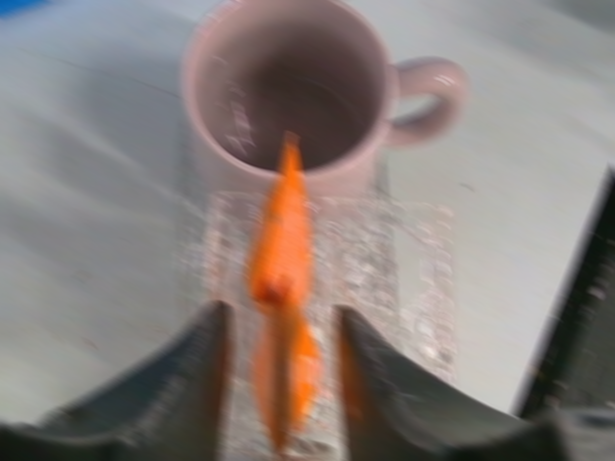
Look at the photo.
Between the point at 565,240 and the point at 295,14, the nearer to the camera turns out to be the point at 295,14.
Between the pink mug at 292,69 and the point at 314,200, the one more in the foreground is the point at 314,200.
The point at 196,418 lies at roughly 9.0 cm from the camera.
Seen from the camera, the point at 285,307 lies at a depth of 13.3 cm.
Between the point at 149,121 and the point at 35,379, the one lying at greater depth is the point at 149,121.
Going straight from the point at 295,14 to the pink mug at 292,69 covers 3.6 cm.
